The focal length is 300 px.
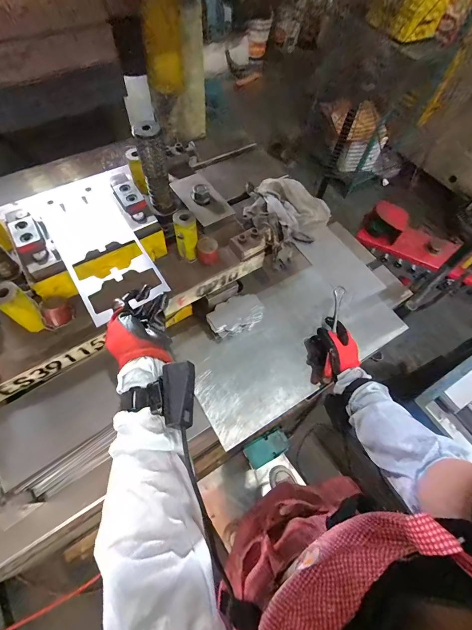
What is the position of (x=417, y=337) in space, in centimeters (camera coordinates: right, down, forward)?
(108.9, 13.3, 180.5)

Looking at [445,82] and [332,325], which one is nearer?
[332,325]

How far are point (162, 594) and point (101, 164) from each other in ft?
4.551

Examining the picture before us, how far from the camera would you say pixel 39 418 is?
50.2 centimetres

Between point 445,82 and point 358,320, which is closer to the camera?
point 358,320

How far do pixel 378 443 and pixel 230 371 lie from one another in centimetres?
30.9

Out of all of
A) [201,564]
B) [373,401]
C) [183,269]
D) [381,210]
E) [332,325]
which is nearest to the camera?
[201,564]

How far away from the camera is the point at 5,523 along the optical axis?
0.489 metres

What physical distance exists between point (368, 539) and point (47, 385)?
514 mm

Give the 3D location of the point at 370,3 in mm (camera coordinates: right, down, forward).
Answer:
(778, -1796, 1732)

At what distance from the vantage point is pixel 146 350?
370 mm

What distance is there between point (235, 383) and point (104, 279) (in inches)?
12.84

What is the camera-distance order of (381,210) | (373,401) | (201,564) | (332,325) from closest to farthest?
(201,564)
(373,401)
(332,325)
(381,210)

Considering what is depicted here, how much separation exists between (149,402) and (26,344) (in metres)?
0.315

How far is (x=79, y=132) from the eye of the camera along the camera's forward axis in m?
1.275

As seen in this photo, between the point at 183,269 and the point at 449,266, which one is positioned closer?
the point at 183,269

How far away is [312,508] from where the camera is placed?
51.2 cm

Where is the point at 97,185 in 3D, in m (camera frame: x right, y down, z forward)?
(-0.266, -0.247, 0.575)

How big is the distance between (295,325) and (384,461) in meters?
0.333

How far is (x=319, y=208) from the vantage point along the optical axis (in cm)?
83.0

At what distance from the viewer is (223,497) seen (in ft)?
4.060

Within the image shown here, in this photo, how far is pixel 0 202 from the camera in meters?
1.104

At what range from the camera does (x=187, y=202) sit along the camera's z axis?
65.3 cm
